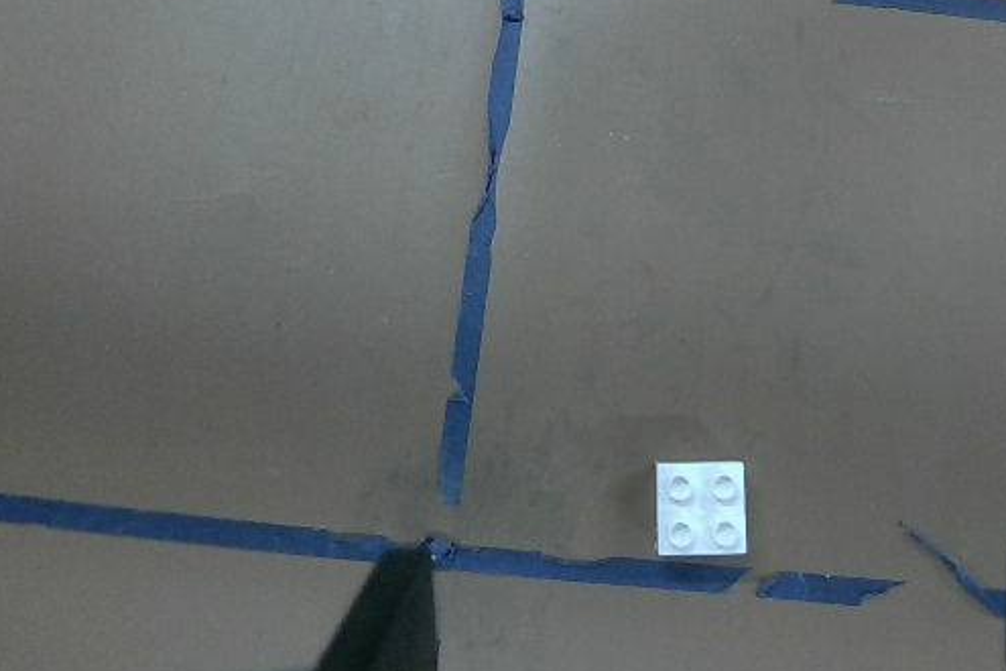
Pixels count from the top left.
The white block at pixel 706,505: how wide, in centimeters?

3.3 cm

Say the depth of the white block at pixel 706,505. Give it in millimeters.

337 mm

